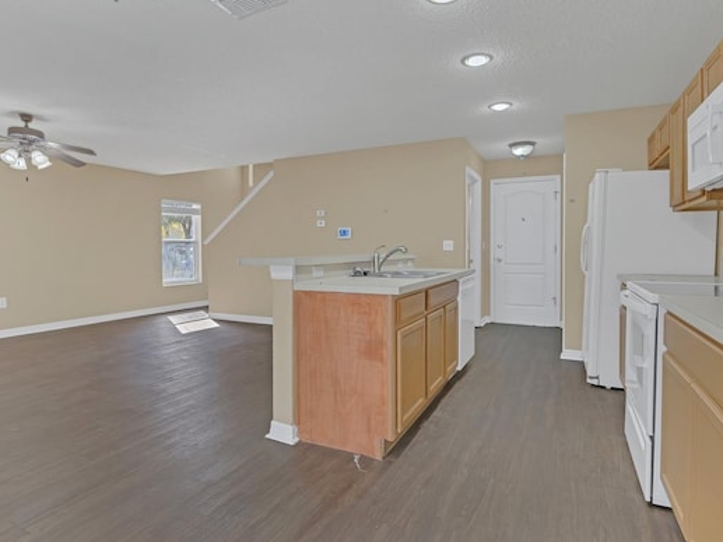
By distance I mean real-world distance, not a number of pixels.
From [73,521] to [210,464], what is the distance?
2.00 feet

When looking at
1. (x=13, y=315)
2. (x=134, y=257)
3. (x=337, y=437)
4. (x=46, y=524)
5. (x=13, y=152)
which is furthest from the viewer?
(x=134, y=257)

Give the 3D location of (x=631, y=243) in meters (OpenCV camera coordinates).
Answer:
(2.02, -0.20, 3.18)

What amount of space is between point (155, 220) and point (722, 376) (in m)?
7.89

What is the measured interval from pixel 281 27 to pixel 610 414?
10.5 ft

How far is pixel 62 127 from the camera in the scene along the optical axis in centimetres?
449

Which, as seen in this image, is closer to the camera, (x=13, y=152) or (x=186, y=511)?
(x=186, y=511)

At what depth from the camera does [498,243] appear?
613 cm

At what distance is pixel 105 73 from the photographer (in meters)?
3.18

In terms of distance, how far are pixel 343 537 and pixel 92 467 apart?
1412 mm

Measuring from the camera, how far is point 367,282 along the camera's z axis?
2.37 metres

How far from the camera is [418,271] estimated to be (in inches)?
146

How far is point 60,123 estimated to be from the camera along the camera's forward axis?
4.35 metres

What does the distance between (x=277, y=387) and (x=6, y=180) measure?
5408mm

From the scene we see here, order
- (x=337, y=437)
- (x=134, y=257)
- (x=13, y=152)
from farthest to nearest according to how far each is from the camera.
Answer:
(x=134, y=257)
(x=13, y=152)
(x=337, y=437)

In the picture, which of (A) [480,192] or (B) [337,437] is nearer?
(B) [337,437]

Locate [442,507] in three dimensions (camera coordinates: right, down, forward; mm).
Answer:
(350, 1020, 1813)

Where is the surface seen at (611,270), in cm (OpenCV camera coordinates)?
(191, 0, 324)

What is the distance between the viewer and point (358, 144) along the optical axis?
5.39m

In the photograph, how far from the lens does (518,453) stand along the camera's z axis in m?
2.29

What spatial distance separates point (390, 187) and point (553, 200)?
2.27 metres

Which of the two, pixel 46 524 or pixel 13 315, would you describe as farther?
pixel 13 315

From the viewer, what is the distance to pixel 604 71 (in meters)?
3.16
